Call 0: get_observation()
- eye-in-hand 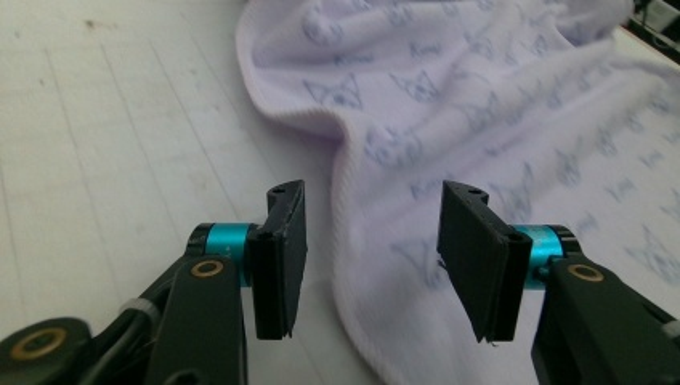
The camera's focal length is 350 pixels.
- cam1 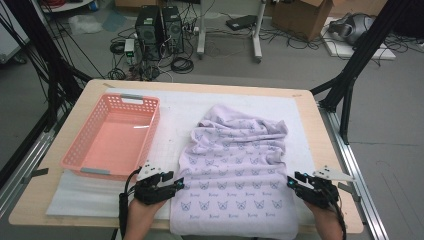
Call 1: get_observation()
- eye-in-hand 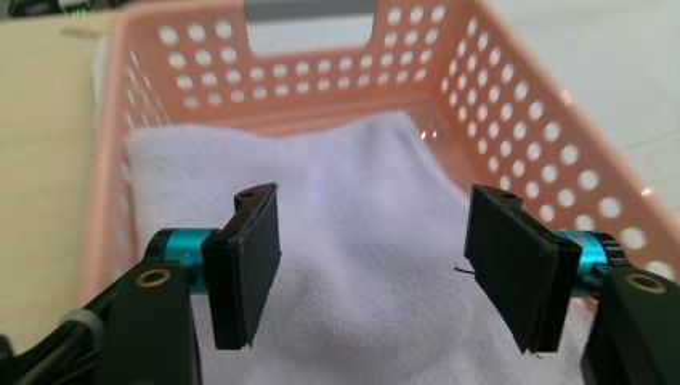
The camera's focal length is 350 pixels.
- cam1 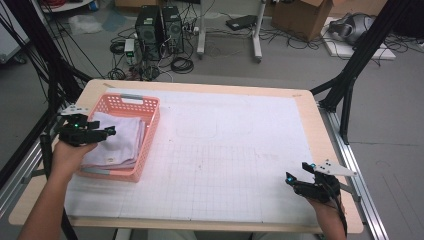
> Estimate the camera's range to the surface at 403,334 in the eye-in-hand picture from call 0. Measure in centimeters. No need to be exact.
9
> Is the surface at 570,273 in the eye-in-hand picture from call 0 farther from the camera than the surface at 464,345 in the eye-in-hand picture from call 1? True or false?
False.
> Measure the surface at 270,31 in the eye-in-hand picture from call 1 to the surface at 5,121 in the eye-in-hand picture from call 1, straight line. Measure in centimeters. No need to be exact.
21
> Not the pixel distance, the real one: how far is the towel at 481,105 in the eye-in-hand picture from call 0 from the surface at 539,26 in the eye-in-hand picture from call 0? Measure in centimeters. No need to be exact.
15
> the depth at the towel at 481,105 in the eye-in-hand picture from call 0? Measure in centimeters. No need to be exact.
18
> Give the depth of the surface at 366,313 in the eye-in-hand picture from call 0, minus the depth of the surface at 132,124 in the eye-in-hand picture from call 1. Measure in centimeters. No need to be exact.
-7
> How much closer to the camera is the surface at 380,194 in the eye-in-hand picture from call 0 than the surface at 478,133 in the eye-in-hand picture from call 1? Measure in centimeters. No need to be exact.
11
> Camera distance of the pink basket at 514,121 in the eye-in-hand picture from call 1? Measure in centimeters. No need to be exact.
21
